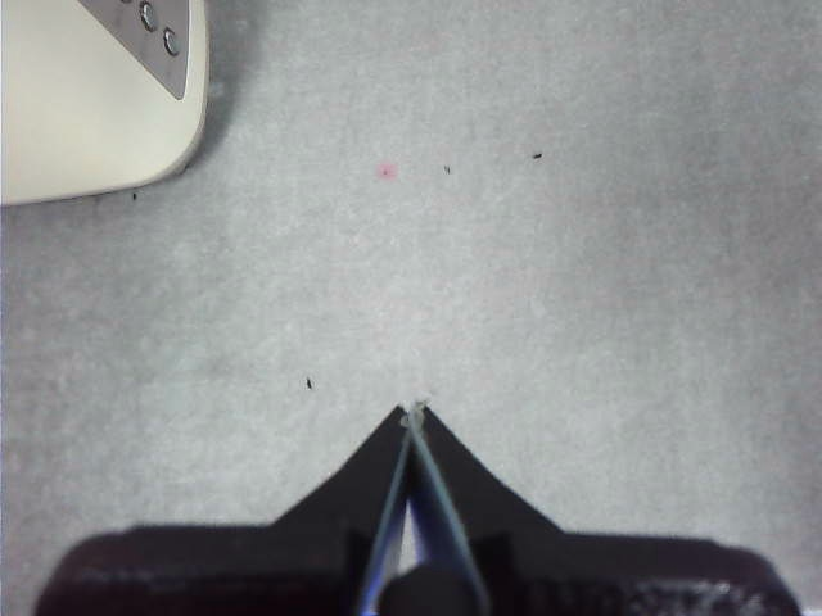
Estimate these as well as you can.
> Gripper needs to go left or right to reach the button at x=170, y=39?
left
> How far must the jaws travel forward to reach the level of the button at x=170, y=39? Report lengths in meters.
approximately 0.221 meters
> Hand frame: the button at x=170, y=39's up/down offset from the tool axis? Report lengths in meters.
up 0.093 meters
